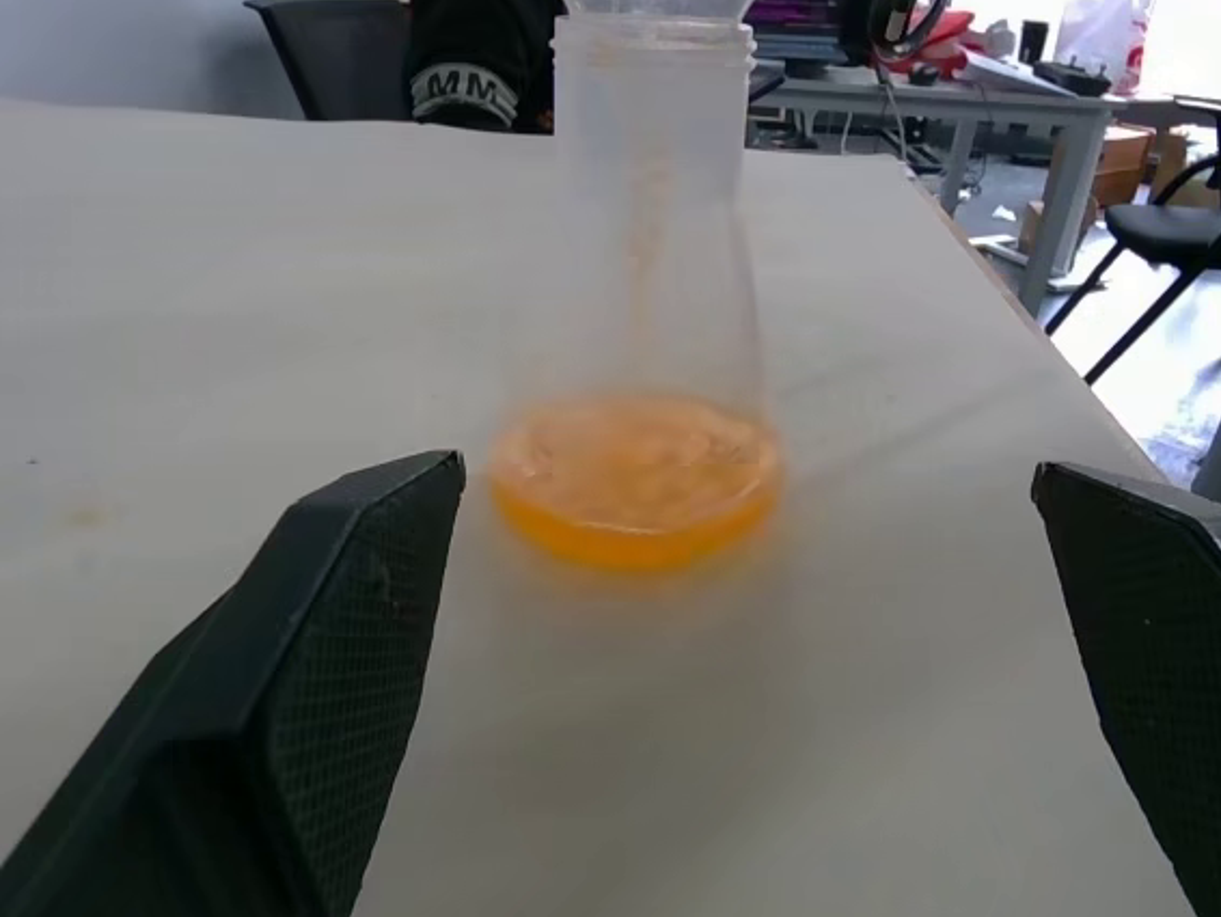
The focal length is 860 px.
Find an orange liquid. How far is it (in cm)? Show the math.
Location: (615, 482)
Edges: (492, 484), (777, 484)
Size in the image = 777 - 492 = 285 px
Physical size ≈ 8.7 cm
Depth = focal length · physical size / size in the image = 860 · 8.7 / 285 = 26.3 cm
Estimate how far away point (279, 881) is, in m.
0.06
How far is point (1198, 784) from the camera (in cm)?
7.1
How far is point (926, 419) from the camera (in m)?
0.33
